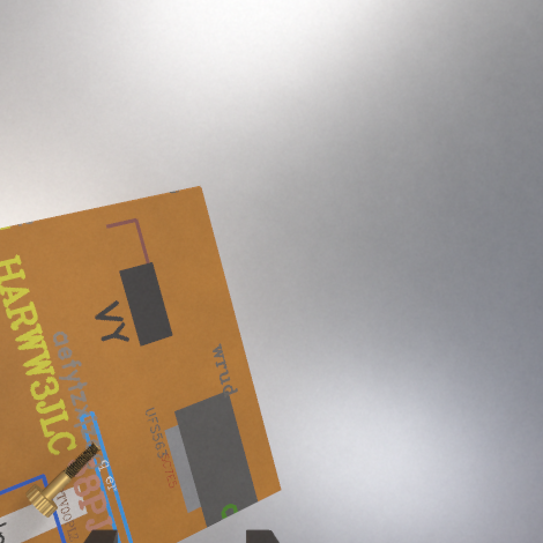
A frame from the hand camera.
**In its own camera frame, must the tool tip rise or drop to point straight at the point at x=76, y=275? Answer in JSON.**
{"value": "up"}

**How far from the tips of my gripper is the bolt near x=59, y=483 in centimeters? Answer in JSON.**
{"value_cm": 9.3}

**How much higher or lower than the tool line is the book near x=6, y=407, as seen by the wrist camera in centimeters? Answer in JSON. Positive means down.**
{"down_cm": -0.6}

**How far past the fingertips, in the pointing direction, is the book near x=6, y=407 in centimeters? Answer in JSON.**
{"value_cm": 8.0}

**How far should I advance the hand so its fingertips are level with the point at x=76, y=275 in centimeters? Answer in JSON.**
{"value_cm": 10.3}

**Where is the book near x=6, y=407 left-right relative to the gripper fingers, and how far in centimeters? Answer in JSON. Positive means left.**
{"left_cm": 7.6}

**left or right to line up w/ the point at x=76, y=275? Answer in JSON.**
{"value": "left"}

